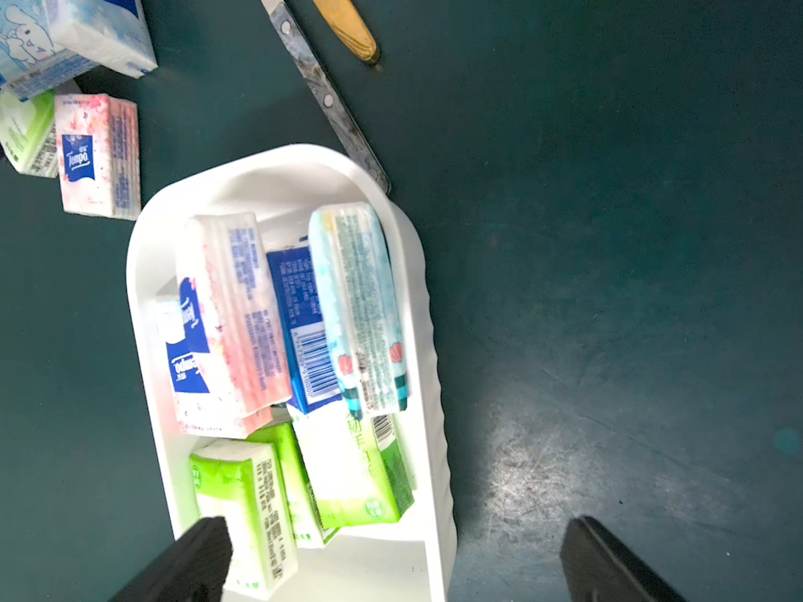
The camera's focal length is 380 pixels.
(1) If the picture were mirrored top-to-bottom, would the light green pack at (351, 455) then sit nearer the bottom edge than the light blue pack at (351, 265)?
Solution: no
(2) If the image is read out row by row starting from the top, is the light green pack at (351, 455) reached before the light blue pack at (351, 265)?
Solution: no
